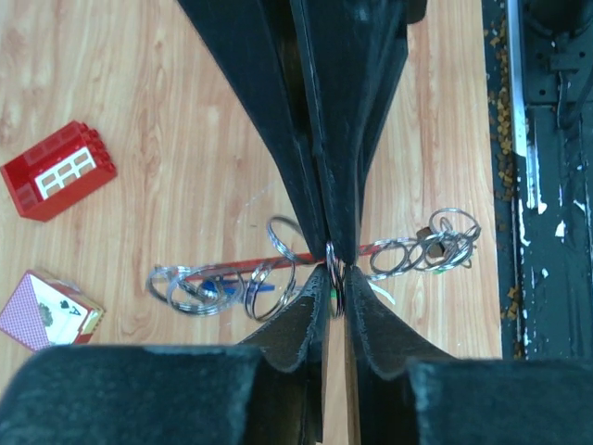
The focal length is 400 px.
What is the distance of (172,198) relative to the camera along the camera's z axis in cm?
44.8

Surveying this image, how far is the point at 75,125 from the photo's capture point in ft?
1.488

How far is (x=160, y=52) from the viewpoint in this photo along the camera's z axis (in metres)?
0.487

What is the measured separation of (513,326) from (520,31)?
0.998 ft

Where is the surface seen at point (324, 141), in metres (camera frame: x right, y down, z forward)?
(0.007, -0.020, 0.099)

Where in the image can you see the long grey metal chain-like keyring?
(433, 248)

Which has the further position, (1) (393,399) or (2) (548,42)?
(2) (548,42)

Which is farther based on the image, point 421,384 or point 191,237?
point 191,237

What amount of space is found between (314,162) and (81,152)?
1.484 ft

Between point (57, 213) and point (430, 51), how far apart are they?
445 millimetres

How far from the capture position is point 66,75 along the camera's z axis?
1.672 feet

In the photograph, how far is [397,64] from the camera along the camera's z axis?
13.1cm

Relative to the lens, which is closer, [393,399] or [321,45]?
[393,399]

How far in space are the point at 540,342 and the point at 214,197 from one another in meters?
0.350

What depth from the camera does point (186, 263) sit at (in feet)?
1.412

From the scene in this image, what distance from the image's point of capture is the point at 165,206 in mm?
448

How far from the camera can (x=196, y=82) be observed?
46.9cm

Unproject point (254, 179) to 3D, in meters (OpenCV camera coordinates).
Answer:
(-0.043, -0.045, 0.431)
